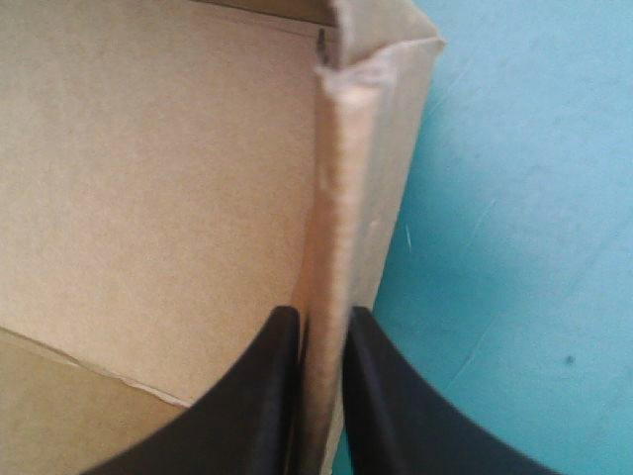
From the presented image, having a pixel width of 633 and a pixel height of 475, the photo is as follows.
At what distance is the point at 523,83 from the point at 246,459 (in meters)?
0.17

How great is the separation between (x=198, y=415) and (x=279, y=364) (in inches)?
0.79

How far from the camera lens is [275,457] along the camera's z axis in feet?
0.24

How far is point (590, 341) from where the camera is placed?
0.608 feet

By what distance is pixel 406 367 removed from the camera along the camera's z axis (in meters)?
0.09

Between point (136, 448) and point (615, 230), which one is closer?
point (136, 448)

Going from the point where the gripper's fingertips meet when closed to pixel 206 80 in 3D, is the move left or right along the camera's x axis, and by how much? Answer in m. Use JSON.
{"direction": "left", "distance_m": 0.046}

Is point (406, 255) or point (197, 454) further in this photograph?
point (406, 255)

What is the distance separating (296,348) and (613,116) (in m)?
0.15

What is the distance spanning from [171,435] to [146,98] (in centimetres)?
16.9

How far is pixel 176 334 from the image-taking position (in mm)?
217

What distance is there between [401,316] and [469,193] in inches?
2.24

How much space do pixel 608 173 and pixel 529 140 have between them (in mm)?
30

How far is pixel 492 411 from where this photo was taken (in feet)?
0.65

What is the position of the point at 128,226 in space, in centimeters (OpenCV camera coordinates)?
(-8.3, 0.5, 21.7)

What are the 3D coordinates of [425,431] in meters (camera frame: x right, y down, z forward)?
(0.016, 0.031, 0.070)

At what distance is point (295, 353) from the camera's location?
0.342 feet

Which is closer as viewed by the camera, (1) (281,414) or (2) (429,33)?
(1) (281,414)

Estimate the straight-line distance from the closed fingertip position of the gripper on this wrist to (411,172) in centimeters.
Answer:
9.4

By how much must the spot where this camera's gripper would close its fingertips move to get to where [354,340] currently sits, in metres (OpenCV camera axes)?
(0.007, -0.006, -0.022)

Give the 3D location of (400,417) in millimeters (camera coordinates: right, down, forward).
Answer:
(13, 30, 74)

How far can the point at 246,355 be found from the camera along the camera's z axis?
0.306 feet

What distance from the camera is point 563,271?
0.607 feet

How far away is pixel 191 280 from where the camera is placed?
0.696 feet

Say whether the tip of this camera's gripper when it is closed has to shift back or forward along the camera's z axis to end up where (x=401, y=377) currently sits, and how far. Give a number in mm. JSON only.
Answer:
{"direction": "back", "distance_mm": 36}
